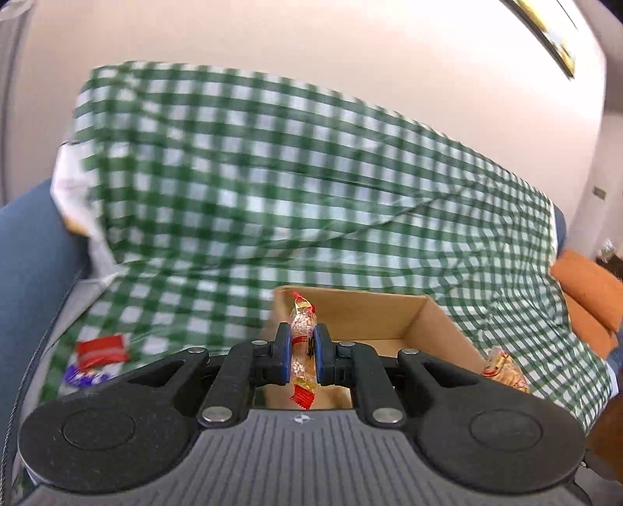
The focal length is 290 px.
[request] The spot at pixel [497, 118] — depth?
[reply] From where the picture was taken, the spot at pixel [497, 118] is about 0.780 m away.
[request] How far does the camera sit from the spot at pixel [210, 212]?
[reply] The estimated depth of the spot at pixel [210, 212] from the camera is 0.536 m.
[request] Guess how far the spot at pixel [421, 338] is from the lens.
[reply] The camera sees the spot at pixel [421, 338] at a depth of 0.481 m.
[request] From where this photo was taken, how far away is the spot at pixel [99, 290]?
[reply] In this image, the depth of the spot at pixel [99, 290] is roughly 0.376 m.
[request] Relative to the camera, is the spot at pixel [281, 311] nearer than the spot at pixel [343, 223]?
[reply] yes
[request] Can you tell how far the spot at pixel [426, 289] is from the camera?
[reply] From the viewpoint of this photo, the spot at pixel [426, 289] is 0.686 m away.
